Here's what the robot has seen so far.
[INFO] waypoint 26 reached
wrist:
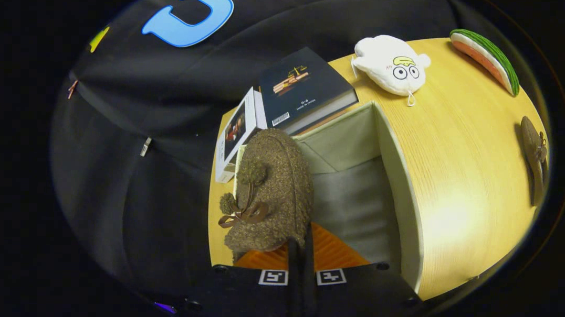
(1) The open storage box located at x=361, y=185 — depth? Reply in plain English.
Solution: Maybe 27.8 centimeters.
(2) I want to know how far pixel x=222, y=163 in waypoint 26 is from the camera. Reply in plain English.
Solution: Roughly 49.0 centimeters from the viewpoint.
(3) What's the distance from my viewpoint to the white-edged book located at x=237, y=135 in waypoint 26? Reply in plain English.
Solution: Roughly 42.2 centimeters.
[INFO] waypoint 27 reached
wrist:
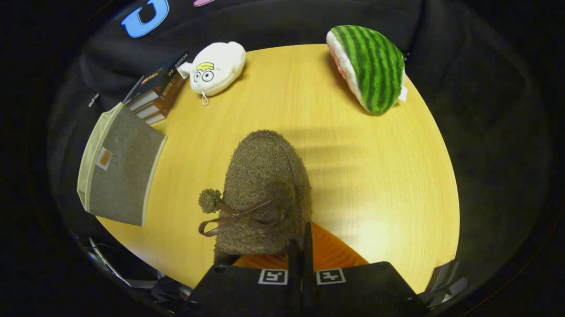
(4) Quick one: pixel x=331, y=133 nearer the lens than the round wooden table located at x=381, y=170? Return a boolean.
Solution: false
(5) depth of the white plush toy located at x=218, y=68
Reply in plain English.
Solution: Somewhere near 34.7 centimeters.
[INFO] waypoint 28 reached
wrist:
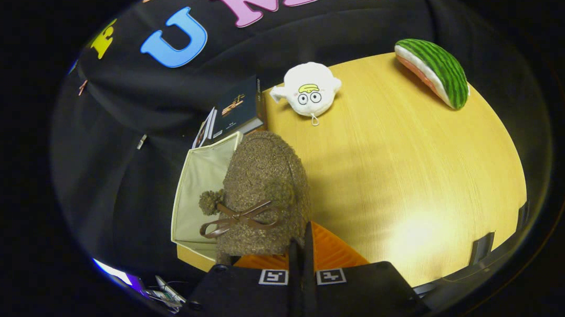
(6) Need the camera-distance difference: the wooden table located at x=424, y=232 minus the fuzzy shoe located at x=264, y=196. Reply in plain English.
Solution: Approximately 7.7 centimeters.
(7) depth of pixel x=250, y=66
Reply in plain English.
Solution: The camera is 66.5 centimeters from pixel x=250, y=66.
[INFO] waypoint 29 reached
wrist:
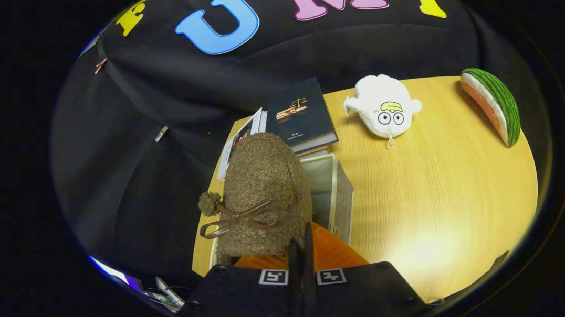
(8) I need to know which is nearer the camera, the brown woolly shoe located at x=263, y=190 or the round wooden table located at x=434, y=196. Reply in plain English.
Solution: The brown woolly shoe sits closer.
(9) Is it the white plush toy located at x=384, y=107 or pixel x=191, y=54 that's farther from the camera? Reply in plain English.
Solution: Pixel x=191, y=54, it's more distant.
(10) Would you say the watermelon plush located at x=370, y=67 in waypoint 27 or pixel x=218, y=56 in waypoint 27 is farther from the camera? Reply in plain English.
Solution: Pixel x=218, y=56 in waypoint 27 is the more distant one.
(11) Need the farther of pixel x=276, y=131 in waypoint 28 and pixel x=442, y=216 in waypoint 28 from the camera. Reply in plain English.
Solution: Pixel x=276, y=131 in waypoint 28 is the more distant one.
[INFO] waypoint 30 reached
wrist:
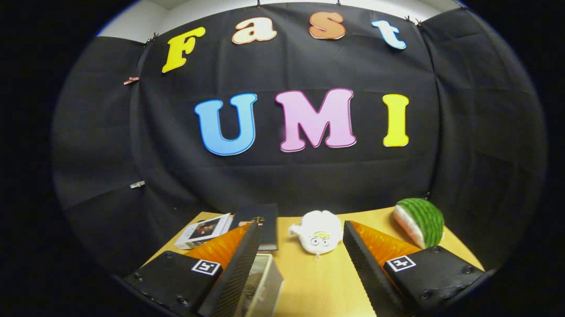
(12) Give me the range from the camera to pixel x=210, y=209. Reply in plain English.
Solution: Looks like 92.3 centimeters.
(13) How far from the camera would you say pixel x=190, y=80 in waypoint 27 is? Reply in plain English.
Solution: Maybe 36.6 centimeters.
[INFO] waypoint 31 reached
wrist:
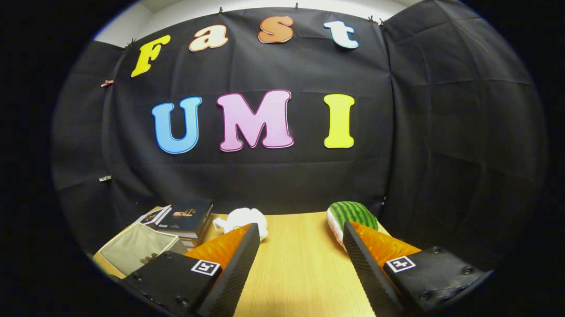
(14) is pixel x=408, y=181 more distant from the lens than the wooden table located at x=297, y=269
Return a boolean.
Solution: true
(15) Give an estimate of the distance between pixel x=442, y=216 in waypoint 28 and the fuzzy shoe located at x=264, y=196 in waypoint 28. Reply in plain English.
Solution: That's roughly 31.9 centimeters.
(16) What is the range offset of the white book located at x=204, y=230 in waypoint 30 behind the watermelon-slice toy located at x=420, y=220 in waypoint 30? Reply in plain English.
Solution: 18.3 centimeters, approximately.
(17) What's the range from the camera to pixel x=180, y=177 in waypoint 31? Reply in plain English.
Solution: Close to 82.8 centimeters.
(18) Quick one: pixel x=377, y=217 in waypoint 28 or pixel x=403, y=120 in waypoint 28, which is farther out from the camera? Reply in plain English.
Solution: Pixel x=403, y=120 in waypoint 28 is further away.
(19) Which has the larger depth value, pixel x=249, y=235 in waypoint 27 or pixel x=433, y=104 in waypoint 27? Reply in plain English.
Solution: My answer is pixel x=433, y=104 in waypoint 27.
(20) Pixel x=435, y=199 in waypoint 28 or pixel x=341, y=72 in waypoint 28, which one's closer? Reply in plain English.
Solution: That would be pixel x=435, y=199 in waypoint 28.
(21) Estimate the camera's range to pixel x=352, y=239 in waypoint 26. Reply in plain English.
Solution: The camera is 25.0 centimeters from pixel x=352, y=239 in waypoint 26.
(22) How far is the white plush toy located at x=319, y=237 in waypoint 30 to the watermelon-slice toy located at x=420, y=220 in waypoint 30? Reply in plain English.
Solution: Around 33.3 centimeters, point to point.
